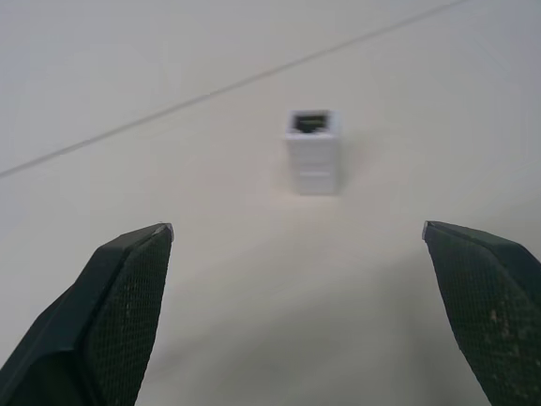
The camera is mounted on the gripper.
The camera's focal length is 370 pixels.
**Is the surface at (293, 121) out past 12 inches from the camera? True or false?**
false

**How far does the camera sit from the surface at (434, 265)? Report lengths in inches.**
3.8

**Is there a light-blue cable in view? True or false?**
false

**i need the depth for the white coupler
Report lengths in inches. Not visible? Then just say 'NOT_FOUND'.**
5.7

